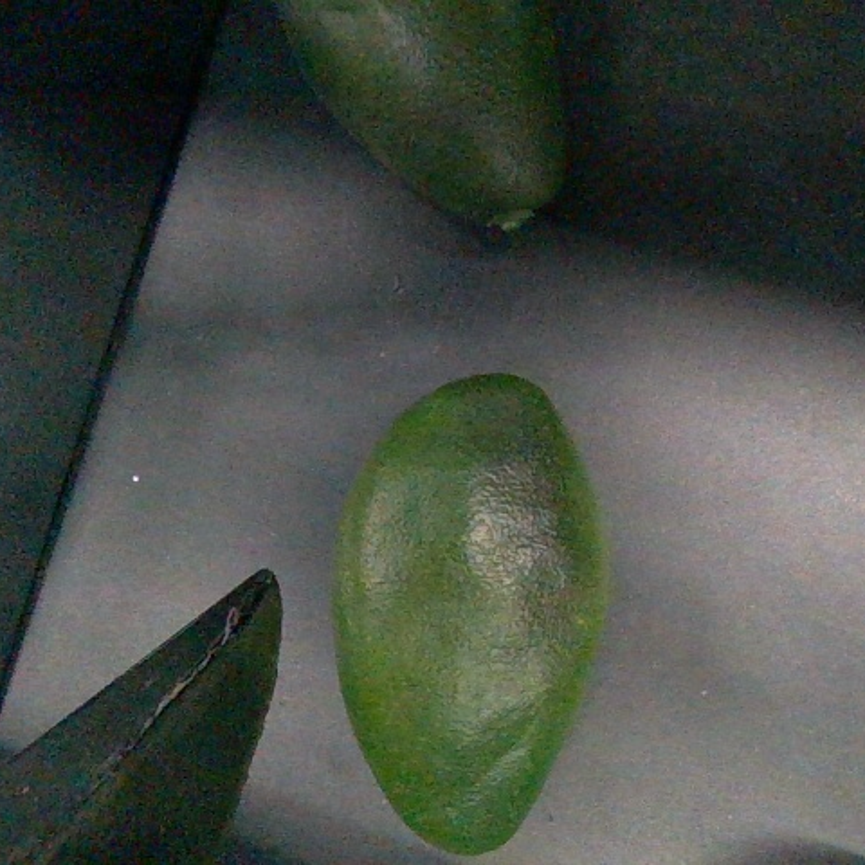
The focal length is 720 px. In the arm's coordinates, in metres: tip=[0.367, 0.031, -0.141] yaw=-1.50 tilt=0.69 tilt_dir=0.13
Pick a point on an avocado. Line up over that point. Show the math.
Avocado: at (471, 615)
Going straight down, the gripper lands at: (565, 592)
Gap right in the image ≈ -0.016 m
Gap up in the image ≈ -0.004 m
Image right, in the arm's axes = (cos(yaw), sin(yaw)) = (cos(-1.50), sin(-1.50)) = (0.071, -0.997)
Image up, in the arm's axes = (-sin(yaw), cos(yaw)) = (0.997, 0.071)
Move = gap right × image right + gap up × image up = -0.016 × (0.071, -0.997) + (-0.004) × (0.997, 0.071) = (-0.005, 0.016) m
Target = tip + move = (0.367, 0.031) + (-0.005, 0.016) = (0.362, 0.047) m
Length of the move = √((-0.005)² + 0.016²) = 0.017 m
Lined up before the move (within 0.02 m)? 0.017 < 0.02, so yes
